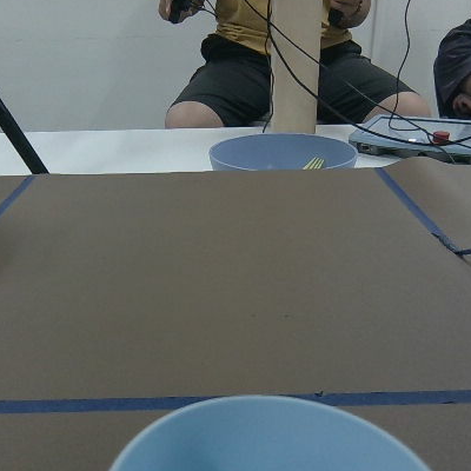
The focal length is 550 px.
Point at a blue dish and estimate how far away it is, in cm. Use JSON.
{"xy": [283, 152], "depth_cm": 80.8}
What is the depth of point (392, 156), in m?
1.045
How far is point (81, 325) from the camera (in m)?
0.353
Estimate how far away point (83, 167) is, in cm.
101.4
